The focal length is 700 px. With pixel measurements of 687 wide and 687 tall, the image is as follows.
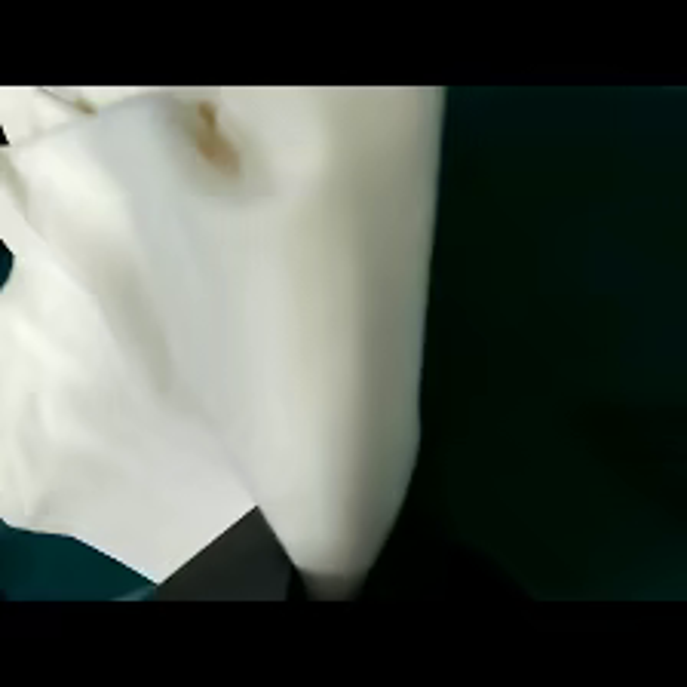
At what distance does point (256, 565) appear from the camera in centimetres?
11.5

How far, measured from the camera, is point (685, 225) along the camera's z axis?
0.16 metres

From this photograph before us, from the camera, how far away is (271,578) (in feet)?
0.37

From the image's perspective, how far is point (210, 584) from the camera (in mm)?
110
